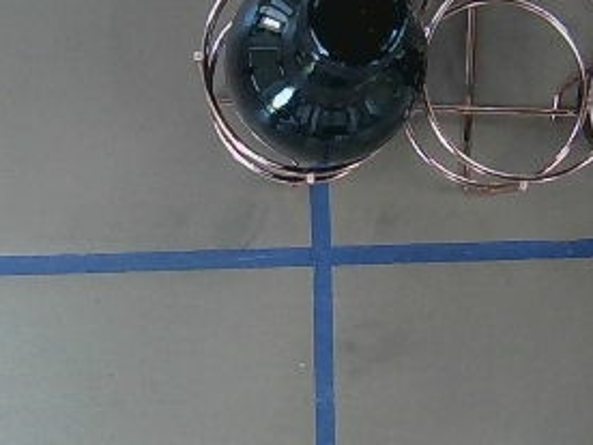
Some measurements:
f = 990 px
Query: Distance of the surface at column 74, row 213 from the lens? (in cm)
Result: The camera is 50.8 centimeters from the surface at column 74, row 213.
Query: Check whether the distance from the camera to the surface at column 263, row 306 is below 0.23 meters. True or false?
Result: False.
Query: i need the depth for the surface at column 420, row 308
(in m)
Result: The depth is 0.513 meters.
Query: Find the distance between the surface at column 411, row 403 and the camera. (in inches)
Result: The camera is 20.2 inches from the surface at column 411, row 403.
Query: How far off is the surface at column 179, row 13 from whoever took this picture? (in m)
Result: That's 0.510 meters.
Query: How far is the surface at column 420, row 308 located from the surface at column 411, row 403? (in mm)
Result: Estimated: 50 millimeters.
